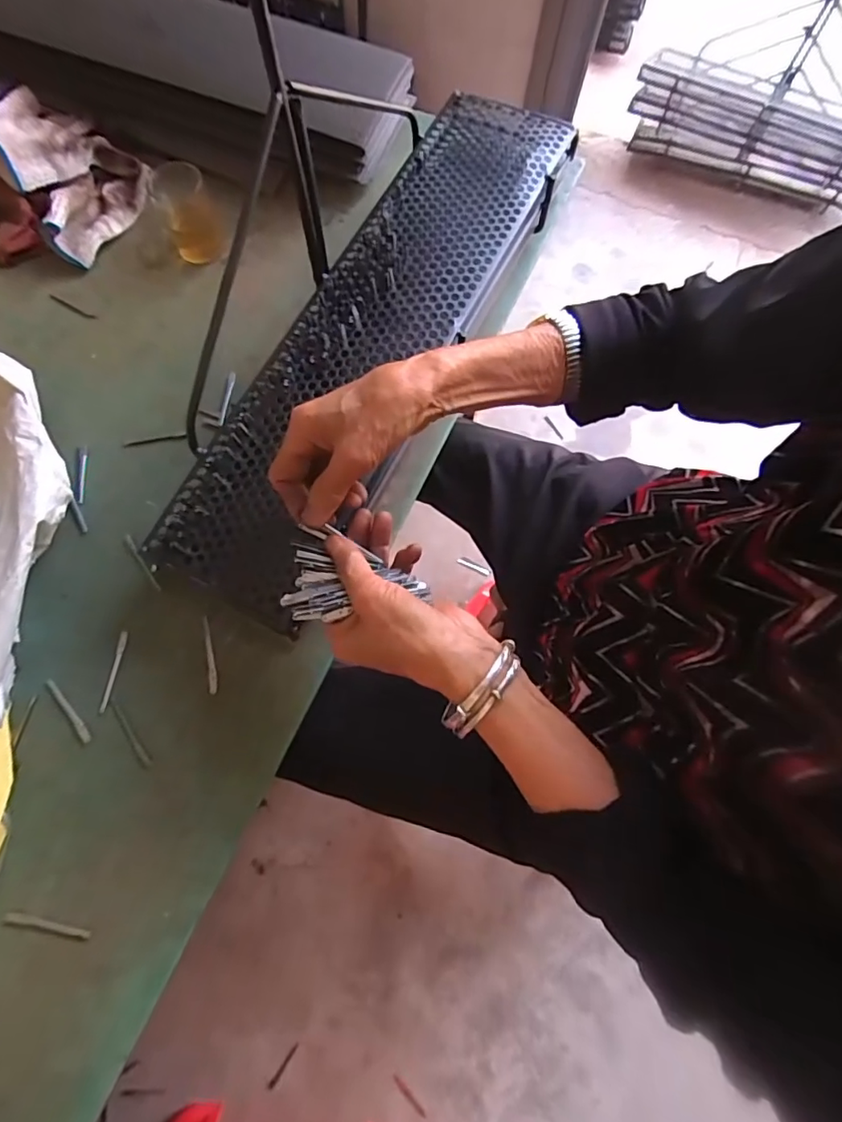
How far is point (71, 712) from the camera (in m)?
0.442
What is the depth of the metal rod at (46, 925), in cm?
38.8
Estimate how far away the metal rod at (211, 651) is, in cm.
45.7
